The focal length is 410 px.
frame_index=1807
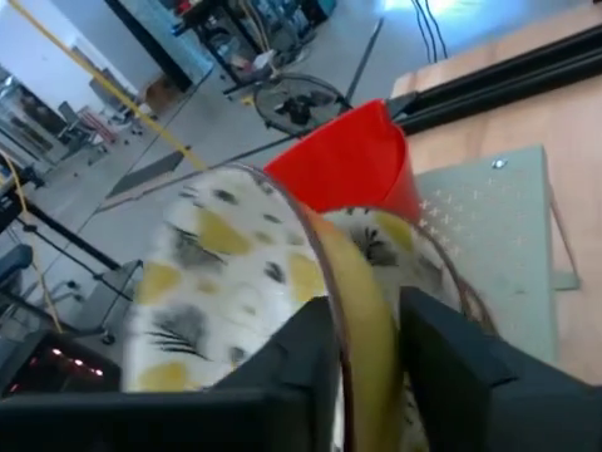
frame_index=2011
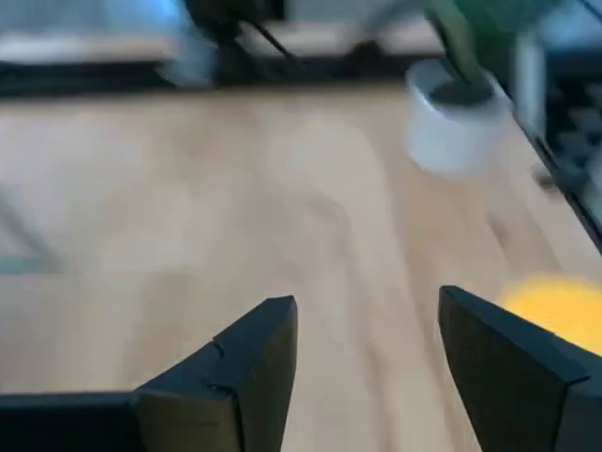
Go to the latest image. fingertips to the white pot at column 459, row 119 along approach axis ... 0.307 metres
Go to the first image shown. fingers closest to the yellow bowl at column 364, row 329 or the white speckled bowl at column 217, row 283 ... The yellow bowl
